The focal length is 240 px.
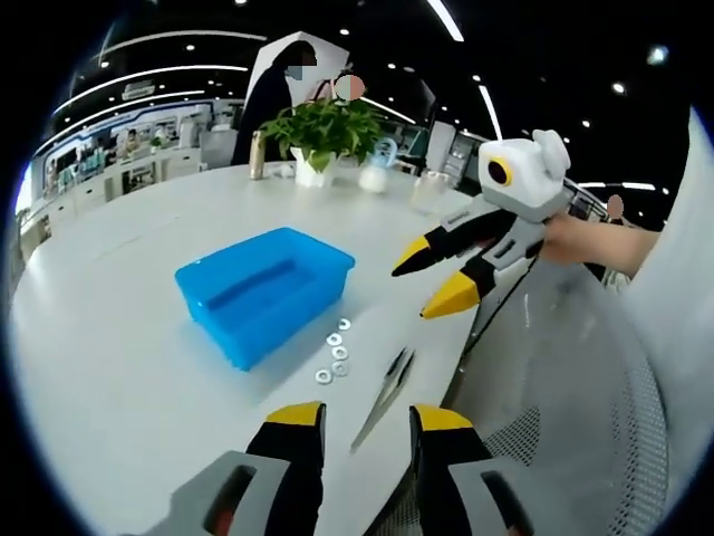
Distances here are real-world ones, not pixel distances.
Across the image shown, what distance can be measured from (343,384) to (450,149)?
5.48 meters

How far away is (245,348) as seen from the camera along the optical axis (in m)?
0.17

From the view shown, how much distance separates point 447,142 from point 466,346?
5.37m

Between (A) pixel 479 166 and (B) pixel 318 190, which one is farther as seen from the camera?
(B) pixel 318 190

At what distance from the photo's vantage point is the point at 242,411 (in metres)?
0.15

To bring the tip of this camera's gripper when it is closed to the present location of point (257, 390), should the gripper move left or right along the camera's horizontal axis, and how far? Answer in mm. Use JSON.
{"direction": "left", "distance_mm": 100}

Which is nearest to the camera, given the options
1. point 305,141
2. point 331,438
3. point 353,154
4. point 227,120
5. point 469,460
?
point 469,460

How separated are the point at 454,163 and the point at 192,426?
5.56m

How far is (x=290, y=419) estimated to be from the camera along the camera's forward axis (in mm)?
82

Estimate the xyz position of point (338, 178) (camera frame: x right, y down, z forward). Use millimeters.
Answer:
(-134, -473, 905)

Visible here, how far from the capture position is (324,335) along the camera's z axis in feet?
0.78

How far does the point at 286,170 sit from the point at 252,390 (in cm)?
82.4

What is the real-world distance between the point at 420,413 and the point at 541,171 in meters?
0.20

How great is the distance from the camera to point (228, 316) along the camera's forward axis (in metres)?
0.22

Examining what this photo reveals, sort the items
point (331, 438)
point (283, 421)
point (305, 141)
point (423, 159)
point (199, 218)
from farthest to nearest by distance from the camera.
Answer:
point (423, 159)
point (305, 141)
point (199, 218)
point (331, 438)
point (283, 421)

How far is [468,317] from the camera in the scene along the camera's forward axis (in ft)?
1.05

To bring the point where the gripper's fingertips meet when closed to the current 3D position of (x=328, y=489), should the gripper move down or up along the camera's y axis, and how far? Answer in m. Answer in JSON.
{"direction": "down", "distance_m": 0.082}

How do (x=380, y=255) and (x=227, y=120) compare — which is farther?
(x=227, y=120)

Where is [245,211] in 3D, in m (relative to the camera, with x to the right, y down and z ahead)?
(-0.280, -0.178, 0.456)

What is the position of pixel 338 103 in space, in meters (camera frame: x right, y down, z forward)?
(-0.098, -0.579, 0.552)

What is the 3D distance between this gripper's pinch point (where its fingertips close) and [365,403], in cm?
8.3

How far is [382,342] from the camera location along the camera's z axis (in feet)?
0.82

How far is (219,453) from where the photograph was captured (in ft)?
0.38

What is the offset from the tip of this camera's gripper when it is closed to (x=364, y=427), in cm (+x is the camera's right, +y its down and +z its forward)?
(-0.8, 5.3, 5.4)

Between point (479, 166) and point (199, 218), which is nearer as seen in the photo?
point (479, 166)

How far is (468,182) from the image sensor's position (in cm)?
454.2

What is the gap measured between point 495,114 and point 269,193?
4.71m
